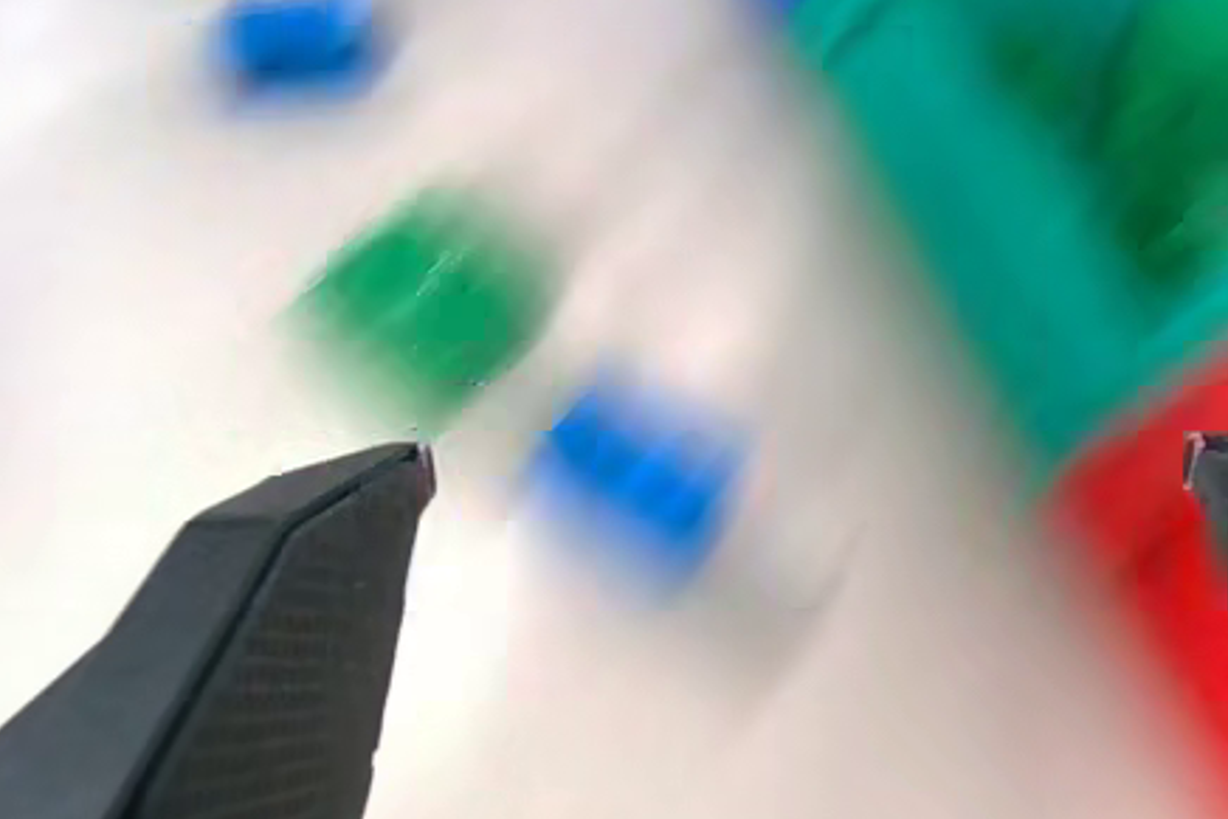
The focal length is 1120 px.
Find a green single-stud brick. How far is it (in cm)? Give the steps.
Pixel: (435, 299)
Edge pixels: (367, 235), (503, 370)
Size in the image = sqrt((503 - 367)^2 + (370 - 235)^2) = 192 px
True size ≈ 3.6 cm
Depth = focal length * true size / size in the image = 1120 * 3.6 / 192 = 21.0 cm
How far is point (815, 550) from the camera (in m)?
0.211
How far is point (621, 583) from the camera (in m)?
0.205
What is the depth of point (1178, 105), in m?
0.246
